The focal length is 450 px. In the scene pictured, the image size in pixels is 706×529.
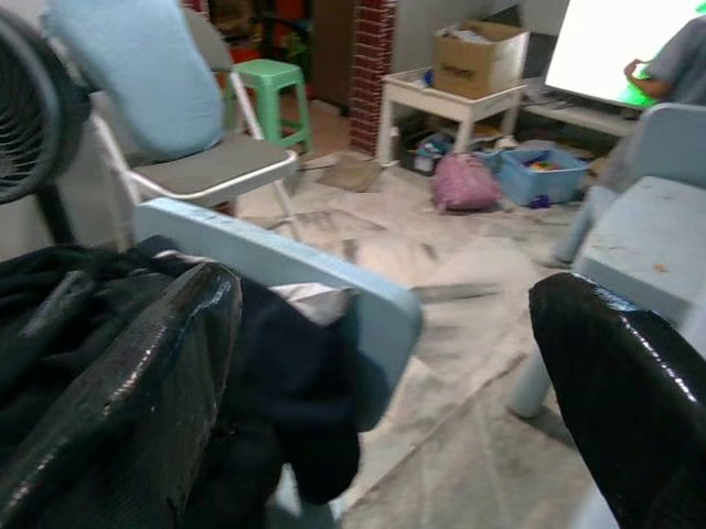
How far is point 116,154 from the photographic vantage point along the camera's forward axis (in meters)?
1.13

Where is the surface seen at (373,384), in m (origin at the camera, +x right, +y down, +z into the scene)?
(0.020, 0.121, 0.437)

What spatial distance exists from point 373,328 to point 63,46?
105.6cm

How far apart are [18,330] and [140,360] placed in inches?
14.26

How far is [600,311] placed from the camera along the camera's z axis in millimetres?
75

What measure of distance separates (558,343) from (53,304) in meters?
0.39

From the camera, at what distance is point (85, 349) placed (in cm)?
32.0

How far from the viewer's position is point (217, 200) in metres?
1.09

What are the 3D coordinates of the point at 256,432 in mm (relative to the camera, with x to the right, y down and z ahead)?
(-69, 122, 317)

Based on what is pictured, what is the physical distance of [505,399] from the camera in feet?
3.75

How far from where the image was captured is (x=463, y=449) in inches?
40.21

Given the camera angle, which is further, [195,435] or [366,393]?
[366,393]

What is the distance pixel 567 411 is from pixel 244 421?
0.27 m

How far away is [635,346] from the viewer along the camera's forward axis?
6.8cm

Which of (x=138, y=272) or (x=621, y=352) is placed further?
(x=138, y=272)

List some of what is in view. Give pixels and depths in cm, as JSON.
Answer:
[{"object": "clothing", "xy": [66, 320], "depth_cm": 34.8}]

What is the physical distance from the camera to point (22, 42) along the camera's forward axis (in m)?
0.56

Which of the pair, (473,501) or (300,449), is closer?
(300,449)
